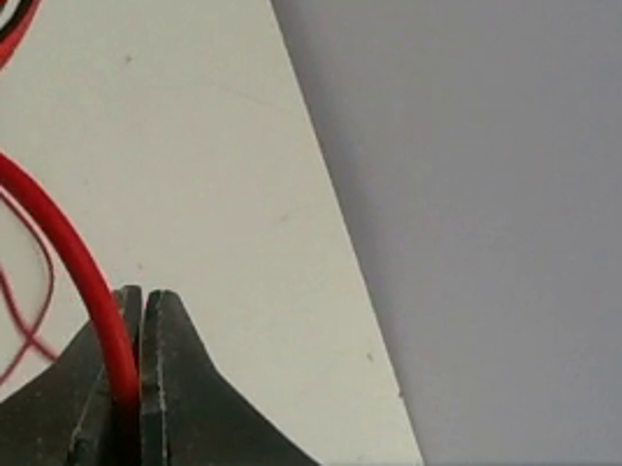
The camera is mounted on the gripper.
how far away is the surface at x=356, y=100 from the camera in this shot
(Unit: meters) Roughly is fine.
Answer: 0.74
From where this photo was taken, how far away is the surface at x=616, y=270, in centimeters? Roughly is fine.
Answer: 63
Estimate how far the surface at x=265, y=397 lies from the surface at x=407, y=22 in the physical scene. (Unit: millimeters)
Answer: 299
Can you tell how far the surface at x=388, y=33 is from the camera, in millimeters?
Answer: 709
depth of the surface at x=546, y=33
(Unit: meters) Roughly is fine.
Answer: 0.63
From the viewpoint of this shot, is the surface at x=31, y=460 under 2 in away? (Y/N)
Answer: N.
